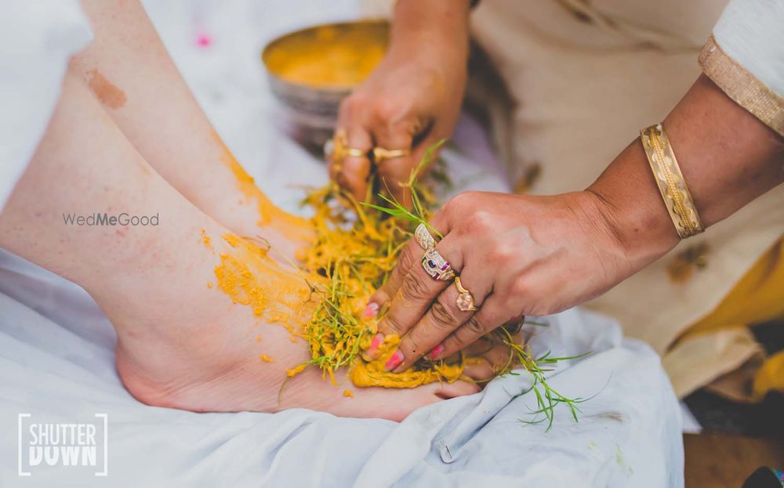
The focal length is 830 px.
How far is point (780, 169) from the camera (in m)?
0.416
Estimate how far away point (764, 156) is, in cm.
40.8
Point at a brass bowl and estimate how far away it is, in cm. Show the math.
Pixel: (321, 74)
Endpoints: (281, 121), (366, 20)
Apparent span = √((366 - 281)² + (121 - 20)²) = 132 px
Physical span ≈ 11.6 cm
Distance from the camera = focal length · physical span / apparent span = 830 · 11.6 / 132 = 72.9 cm
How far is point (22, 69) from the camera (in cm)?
35.6
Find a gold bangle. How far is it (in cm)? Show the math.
Pixel: (670, 182)
Endpoints: (649, 127), (692, 235)
Apparent span = √((692 - 649)² + (235 - 127)²) = 116 px
Physical span ≈ 5.9 cm
Distance from the camera = focal length · physical span / apparent span = 830 · 5.9 / 116 = 42.2 cm
